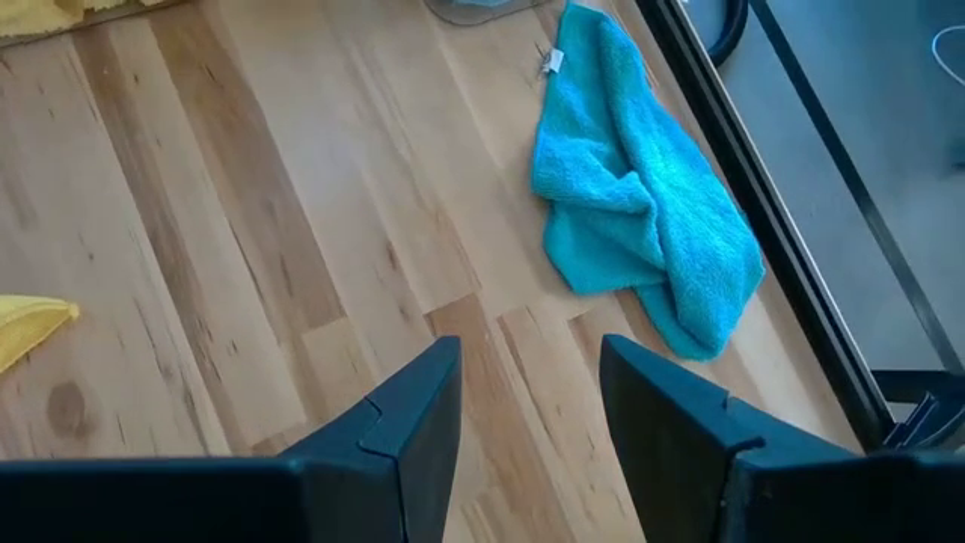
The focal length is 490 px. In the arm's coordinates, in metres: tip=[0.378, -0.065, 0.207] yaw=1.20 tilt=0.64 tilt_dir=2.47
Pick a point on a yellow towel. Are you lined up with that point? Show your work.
Yellow towel: pixel (35, 315)
Spot straight below the gripper: (435, 380)
Offset right in the picture: about -0.215 m
Offset up in the picture: about 0.031 m
Picture right, in the arm's axes = (cos(yaw), sin(yaw)) = (cos(1.20), sin(1.20)) = (0.362, 0.932)
Picture up, in the arm's axes = (-sin(yaw), cos(yaw)) = (-0.932, 0.362)
Move = offset right * picture right + offset up * picture up = -0.215 * (0.362, 0.932) + 0.031 * (-0.932, 0.362) = (-0.107, -0.189) m
New position = tip + move = (0.378, -0.065) + (-0.107, -0.189) = (0.271, -0.254) m
Distance to move = sqrt((-0.107)^2 + (-0.189)^2) = 0.217 m
Lined up (within 0.02 m)? 0.217 >= 0.02, so no
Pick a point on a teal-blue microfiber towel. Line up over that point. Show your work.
Teal-blue microfiber towel: pixel (649, 233)
Spot straight below the gripper: (435, 380)
Offset right in the picture: about 0.139 m
Offset up in the picture: about 0.098 m
Picture right, in the arm's axes = (cos(yaw), sin(yaw)) = (cos(1.20), sin(1.20)) = (0.362, 0.932)
Picture up, in the arm's axes = (-sin(yaw), cos(yaw)) = (-0.932, 0.362)
Move = offset right * picture right + offset up * picture up = 0.139 * (0.362, 0.932) + 0.098 * (-0.932, 0.362) = (-0.041, 0.165) m
New position = tip + move = (0.378, -0.065) + (-0.041, 0.165) = (0.337, 0.100) m
Distance to move = sqrt((-0.041)^2 + 0.165^2) = 0.170 m
Lined up already (within 0.02 m)? 0.170 >= 0.02, so no
